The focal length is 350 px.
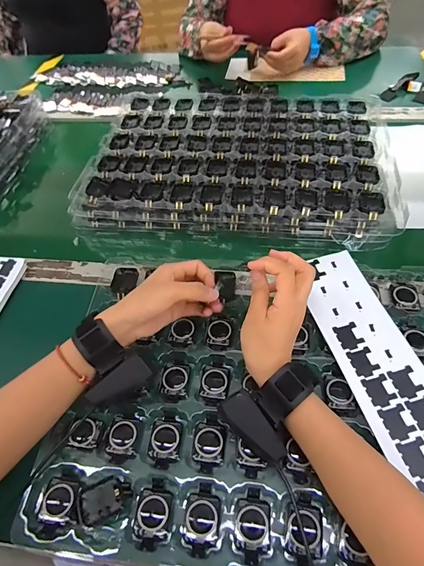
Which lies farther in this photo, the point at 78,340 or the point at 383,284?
the point at 383,284

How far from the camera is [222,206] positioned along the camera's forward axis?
510 millimetres

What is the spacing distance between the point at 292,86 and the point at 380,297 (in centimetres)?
58.6

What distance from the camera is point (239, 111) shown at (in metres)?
0.650

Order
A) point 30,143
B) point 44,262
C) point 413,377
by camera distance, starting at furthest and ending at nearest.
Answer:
point 30,143
point 44,262
point 413,377

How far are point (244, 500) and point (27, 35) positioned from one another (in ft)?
5.361

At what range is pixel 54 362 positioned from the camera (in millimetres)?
348

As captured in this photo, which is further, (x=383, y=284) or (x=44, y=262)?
(x=44, y=262)

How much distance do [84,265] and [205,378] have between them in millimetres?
258

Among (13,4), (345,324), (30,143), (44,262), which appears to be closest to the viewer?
(345,324)

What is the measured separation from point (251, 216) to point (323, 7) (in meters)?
0.705

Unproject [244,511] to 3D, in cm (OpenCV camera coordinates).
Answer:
(3.1, 21.2, 32.1)

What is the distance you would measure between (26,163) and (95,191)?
27.3 centimetres

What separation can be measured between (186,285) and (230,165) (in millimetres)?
280

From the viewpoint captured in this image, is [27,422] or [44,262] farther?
[44,262]

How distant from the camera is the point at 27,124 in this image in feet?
2.343

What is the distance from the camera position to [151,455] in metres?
0.353

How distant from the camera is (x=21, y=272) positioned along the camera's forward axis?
512 mm

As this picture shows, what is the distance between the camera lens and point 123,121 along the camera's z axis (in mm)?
658

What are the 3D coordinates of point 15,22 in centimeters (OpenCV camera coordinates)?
(-69.2, -91.5, 121.5)

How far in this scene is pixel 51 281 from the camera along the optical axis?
50.5cm

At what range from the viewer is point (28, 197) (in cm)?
73.1

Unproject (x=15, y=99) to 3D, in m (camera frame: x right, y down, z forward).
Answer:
(-0.414, -0.386, 0.727)
